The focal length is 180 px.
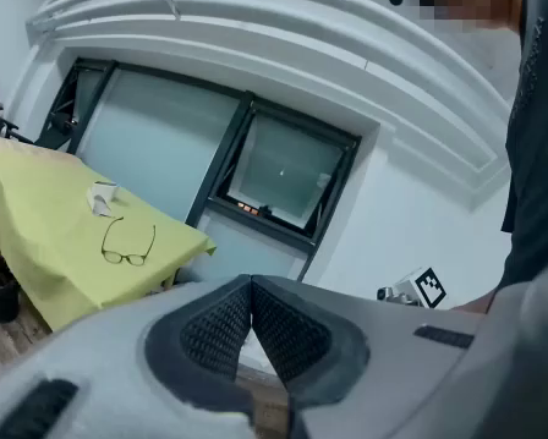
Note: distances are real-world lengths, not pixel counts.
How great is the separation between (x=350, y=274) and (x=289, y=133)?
1.130 meters

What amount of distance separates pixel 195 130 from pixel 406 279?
5.154 feet

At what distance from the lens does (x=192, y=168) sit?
4.402 ft

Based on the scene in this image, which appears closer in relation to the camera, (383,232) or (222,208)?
(383,232)

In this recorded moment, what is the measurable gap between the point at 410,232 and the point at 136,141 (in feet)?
7.457

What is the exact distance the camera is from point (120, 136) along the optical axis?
1289mm

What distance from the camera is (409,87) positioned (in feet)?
2.713

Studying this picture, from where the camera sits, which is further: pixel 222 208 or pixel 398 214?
pixel 222 208

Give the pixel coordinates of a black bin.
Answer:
[0, 287]

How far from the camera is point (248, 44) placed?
0.884 meters

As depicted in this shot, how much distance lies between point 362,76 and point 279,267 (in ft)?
4.700

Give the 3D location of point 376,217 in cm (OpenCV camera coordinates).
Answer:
(60.5, 0.1, 105.4)

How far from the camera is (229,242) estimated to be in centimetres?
142.0

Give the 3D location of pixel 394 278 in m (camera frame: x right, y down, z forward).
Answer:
(0.769, 0.394, 1.106)

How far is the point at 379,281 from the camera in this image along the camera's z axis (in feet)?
3.627

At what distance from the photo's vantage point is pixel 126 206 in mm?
796

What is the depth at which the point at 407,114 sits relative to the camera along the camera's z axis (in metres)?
0.983

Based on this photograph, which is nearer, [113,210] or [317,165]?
[113,210]
